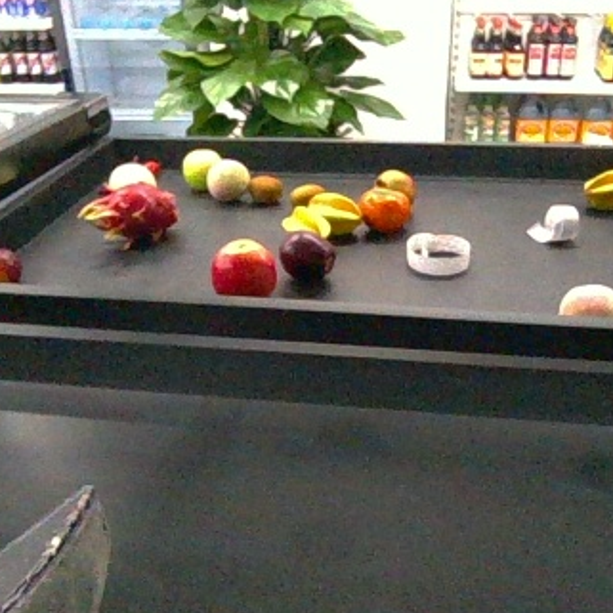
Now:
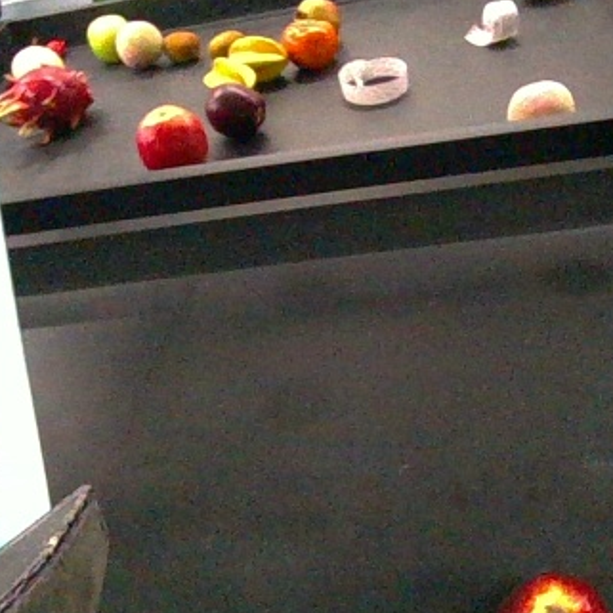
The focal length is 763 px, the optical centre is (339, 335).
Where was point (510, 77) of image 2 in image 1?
[565, 275]
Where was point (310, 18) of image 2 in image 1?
[388, 187]
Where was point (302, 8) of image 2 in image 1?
[383, 178]
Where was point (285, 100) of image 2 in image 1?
[353, 255]
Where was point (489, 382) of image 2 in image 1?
[512, 558]
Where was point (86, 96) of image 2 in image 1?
[172, 216]
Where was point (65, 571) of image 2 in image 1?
on the gripper
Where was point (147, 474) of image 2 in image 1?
[165, 582]
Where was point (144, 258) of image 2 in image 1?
[200, 373]
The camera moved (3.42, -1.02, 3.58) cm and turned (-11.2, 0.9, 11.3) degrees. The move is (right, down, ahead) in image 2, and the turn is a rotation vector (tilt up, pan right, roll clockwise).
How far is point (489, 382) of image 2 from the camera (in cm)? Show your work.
Same point in image 1: (512, 558)
Lens distortion: small
Corrected for the turn = (512, 558) rotated by (11.2, -0.9, -11.3) degrees = (519, 368)
Disparity in x = 519 − 489 = 30 px
Pixels from centre = 519 − 339 = 180 px
Depth = (focal length × move right − pixels from centre × move ahead) / disparity = (763 × 3.42 − 180 × 3.58) / 30 = (2609.46 − 644.4) / 30 = 1965.06 / 30 = 65.5 cm
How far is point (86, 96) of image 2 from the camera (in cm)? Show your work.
Same point in image 1: (172, 216)
Lens distortion: small
Corrected for the turn = (172, 216) rotated by (11.2, -0.9, -11.3) degrees = (115, 96)
Disparity in x = 115 − 86 = 29 px
Pixels from centre = 115 − 339 = -224 px
Depth = (focal length × move right − pixels from centre × move ahead) / disparity = (763 × 3.42 − (-224) × 3.58) / 29 = (2609.46 − (-801.92)) / 29 = 3411.38 / 29 = 117.6 cm
